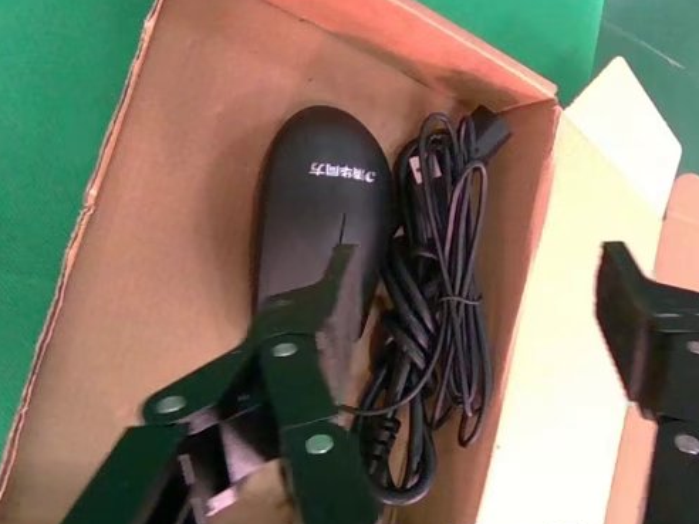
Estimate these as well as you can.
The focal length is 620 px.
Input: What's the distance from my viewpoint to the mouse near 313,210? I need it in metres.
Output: Depth: 0.256 m.
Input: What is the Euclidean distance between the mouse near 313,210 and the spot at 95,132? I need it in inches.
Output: approx 3.3 in
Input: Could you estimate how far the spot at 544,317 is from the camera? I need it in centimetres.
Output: I'd estimate 33.4 cm.
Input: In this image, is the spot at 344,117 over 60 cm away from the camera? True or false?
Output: False.
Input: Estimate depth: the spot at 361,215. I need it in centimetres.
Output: Depth: 26.4 cm.
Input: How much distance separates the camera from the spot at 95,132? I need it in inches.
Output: 9.7 in or so.
